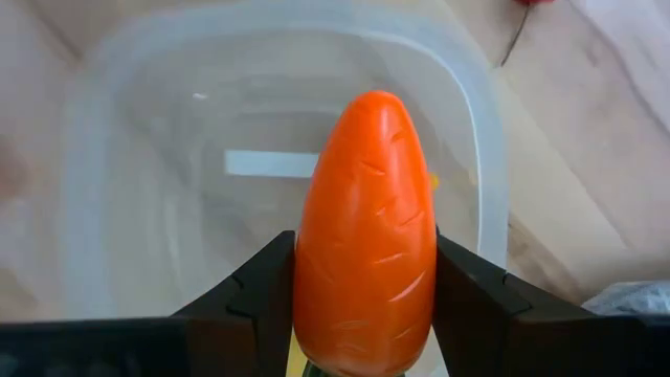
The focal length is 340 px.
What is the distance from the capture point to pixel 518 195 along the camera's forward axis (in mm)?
186

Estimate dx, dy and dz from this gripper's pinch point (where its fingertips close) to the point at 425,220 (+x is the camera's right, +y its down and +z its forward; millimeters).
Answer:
(13, -10, -21)

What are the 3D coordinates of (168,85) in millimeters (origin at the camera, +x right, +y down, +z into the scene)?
(-84, -52, 173)

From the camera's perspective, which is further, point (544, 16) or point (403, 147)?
point (544, 16)

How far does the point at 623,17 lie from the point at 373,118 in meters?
0.190

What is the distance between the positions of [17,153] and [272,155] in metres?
0.133

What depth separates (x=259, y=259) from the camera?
3.26 inches

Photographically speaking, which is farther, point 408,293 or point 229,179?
point 229,179

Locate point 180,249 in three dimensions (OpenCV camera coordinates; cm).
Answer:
(-8.0, 3.3, 17.9)

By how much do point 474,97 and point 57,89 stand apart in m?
0.218

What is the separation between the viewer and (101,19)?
0.566 feet

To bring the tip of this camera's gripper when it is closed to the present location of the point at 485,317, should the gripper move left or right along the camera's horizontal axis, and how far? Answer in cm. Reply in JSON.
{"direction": "right", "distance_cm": 2.1}

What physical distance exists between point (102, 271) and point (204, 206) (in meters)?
0.066

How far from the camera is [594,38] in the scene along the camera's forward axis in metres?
0.183

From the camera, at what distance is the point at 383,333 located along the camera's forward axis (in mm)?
83

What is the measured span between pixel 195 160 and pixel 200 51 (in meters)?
0.056

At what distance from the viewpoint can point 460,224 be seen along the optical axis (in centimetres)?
18.5

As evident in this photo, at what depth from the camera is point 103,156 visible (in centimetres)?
17.6

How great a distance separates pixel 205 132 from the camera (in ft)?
0.574

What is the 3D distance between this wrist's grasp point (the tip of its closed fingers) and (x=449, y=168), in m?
0.095

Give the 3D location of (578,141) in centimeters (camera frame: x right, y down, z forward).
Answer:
(13.5, -2.5, 18.5)

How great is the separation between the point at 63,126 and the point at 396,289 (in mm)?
189

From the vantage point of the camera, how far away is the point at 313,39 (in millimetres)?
175

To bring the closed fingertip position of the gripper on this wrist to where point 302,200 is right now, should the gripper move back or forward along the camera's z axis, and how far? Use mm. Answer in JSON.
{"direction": "forward", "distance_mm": 71}

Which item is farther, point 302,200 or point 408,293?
point 302,200
